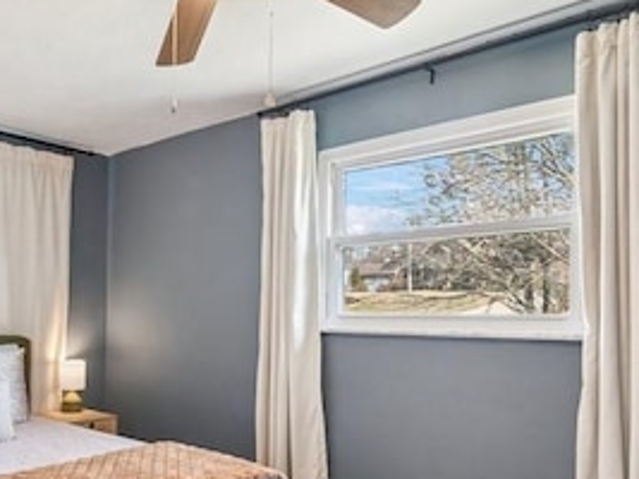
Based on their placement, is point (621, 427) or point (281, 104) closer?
point (621, 427)

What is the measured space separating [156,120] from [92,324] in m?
1.54

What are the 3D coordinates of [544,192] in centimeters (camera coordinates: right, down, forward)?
(89, -18, 303)

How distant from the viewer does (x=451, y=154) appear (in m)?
3.26

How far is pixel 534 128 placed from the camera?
303 centimetres

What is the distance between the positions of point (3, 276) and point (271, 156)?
1837 millimetres

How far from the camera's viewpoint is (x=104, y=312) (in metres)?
4.44

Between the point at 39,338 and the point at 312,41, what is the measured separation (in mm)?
2521

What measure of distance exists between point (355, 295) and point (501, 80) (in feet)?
3.86

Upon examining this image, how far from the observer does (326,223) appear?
3.52 metres

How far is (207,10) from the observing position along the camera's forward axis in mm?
1964

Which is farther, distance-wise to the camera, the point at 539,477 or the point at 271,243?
the point at 271,243

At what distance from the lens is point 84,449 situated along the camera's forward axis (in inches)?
106

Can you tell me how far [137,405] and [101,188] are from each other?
5.27 ft

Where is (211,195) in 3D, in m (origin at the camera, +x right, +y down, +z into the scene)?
(-0.69, -0.27, 3.96)

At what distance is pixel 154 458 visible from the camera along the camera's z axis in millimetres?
2452

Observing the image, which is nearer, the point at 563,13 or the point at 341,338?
the point at 563,13

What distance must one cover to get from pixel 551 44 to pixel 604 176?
628 mm

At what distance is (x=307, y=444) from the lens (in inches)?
130

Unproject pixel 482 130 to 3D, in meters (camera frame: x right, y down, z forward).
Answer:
(0.66, -0.46, 3.11)

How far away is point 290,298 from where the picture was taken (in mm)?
3398
